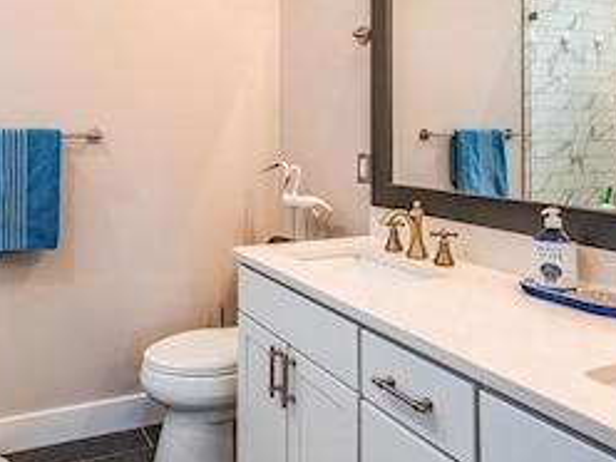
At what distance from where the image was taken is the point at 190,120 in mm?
2278

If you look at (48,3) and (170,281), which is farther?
(170,281)

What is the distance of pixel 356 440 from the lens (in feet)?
4.28

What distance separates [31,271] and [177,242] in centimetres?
59

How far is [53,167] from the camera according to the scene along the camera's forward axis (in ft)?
6.32

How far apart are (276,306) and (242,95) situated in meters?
1.16

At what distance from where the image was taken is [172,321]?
2.39 m

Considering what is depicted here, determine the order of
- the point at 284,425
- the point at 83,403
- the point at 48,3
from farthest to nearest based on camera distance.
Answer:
the point at 83,403
the point at 48,3
the point at 284,425

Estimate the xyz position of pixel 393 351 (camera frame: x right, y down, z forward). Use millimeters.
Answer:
(139, 211, 1177)

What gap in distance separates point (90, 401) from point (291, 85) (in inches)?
59.9

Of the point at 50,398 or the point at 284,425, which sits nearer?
the point at 284,425

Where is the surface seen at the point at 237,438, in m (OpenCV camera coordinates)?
(-0.27, 0.65, 1.98)

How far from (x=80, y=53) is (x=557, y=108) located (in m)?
1.62

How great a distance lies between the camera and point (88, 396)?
2.26m

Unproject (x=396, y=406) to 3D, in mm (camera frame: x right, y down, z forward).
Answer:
(140, 310, 1188)

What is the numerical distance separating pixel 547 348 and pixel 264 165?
1.63 metres

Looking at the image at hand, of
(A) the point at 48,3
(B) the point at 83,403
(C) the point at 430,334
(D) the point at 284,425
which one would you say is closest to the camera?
(C) the point at 430,334

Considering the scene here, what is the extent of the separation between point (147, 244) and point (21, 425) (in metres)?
0.81

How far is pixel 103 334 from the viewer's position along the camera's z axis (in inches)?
88.3

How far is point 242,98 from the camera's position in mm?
2386

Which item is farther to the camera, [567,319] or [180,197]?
[180,197]

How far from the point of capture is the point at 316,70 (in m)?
2.23

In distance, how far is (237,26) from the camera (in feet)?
7.59
